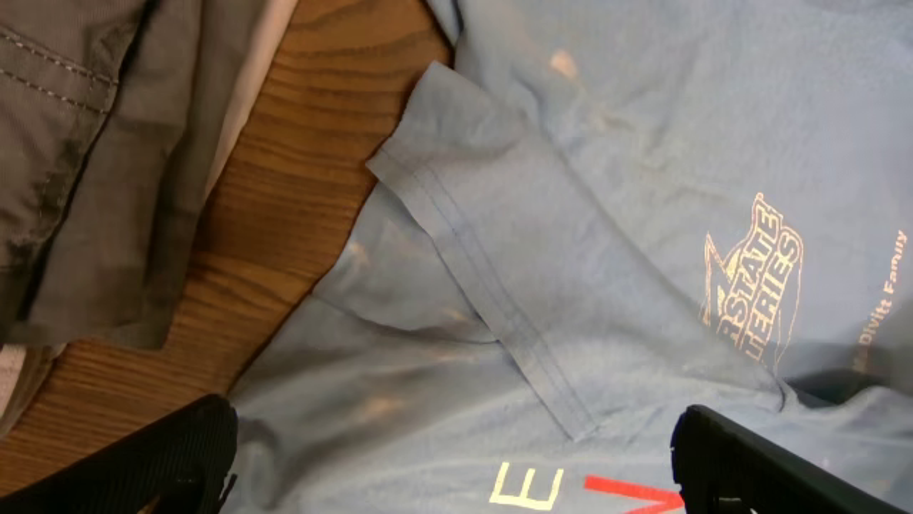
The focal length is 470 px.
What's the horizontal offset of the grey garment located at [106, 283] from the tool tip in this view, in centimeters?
9.9 cm to the left or so.

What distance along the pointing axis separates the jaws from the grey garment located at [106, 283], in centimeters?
Around 4.3 cm forward.

